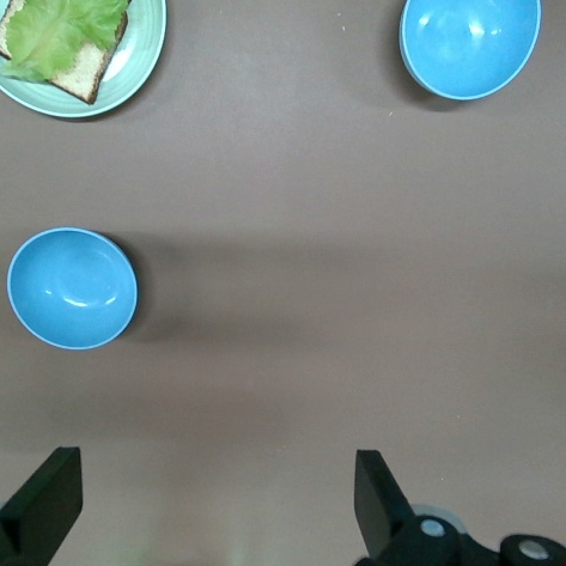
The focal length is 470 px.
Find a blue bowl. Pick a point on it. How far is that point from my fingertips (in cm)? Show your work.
Where the fingertips would meet: pixel (221, 459), depth ≈ 16.4 cm
Blue bowl: pixel (72, 284), depth ≈ 54.1 cm
Forward = object depth - fingertip depth = 54.1 - 16.4 = 37.7 cm
Right of the fingertips ≈ -19.8 cm
Down from the fingertips ≈ -6.2 cm
Total distance = √(forward² + right² + down²) = √(37.7² + (-19.8)² + (-6.2)²) = 43.0 cm
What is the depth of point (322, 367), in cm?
59.1
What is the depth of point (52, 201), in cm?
51.6
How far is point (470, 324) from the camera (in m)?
0.582
